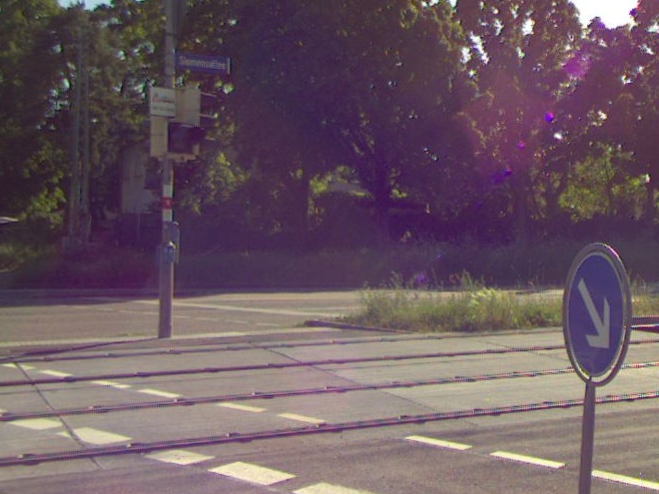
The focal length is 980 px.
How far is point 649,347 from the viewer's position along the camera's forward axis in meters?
10.6

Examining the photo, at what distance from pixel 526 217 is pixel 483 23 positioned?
981cm

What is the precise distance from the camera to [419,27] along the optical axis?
105 feet

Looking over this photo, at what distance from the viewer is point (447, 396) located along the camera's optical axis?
7797mm

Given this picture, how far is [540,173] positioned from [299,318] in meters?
41.8

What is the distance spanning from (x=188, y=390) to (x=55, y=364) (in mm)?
2006

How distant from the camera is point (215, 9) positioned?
128 feet

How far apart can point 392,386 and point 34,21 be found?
5878 centimetres

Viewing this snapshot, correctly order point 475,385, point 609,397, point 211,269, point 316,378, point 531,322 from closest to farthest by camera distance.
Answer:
1. point 609,397
2. point 475,385
3. point 316,378
4. point 531,322
5. point 211,269

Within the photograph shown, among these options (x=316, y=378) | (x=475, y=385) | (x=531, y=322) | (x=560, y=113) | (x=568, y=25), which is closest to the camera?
(x=475, y=385)

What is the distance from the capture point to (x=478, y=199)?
161 ft

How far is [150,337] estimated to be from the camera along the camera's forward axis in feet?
39.4

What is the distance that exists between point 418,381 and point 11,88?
218ft

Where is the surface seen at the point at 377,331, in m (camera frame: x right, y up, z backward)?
(0.64, -1.02, -12.42)

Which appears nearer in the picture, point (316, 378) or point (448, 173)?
point (316, 378)

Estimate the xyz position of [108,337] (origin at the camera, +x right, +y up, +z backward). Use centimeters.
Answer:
(-248, -99, -1169)

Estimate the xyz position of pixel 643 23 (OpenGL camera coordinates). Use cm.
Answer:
(1607, 1099, -4842)

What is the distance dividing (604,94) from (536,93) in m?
5.72

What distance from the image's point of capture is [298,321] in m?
13.6

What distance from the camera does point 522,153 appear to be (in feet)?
153

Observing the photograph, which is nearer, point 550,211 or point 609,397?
point 609,397

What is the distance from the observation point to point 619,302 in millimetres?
4527

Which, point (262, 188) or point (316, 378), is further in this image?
point (262, 188)
